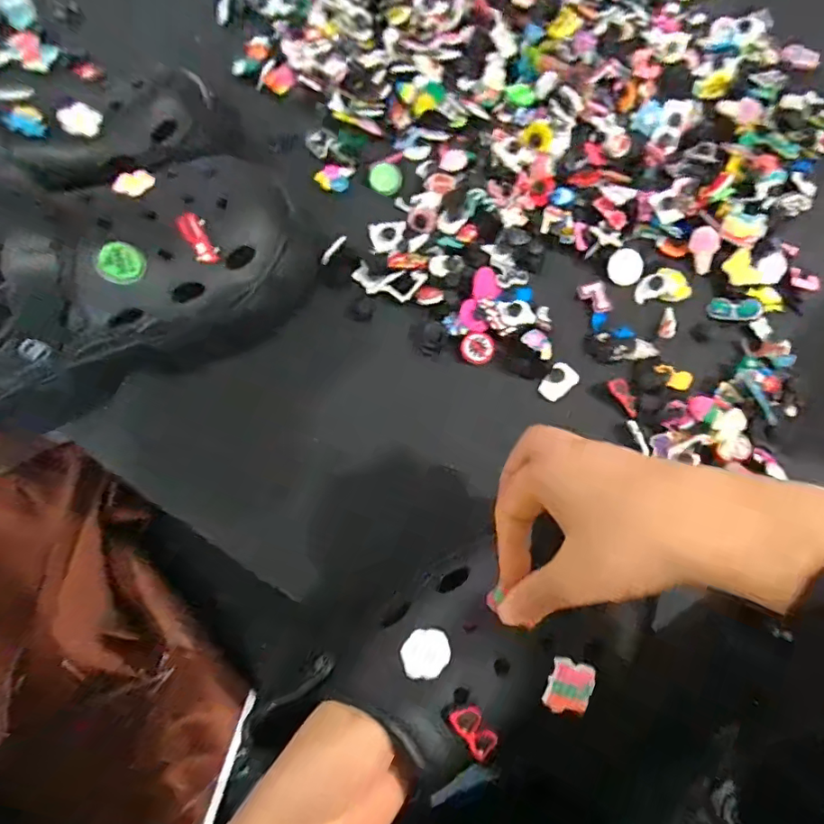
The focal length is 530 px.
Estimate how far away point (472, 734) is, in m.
0.25
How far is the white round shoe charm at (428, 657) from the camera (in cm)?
26.2
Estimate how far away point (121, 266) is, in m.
0.34
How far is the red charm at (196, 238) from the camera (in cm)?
35.1
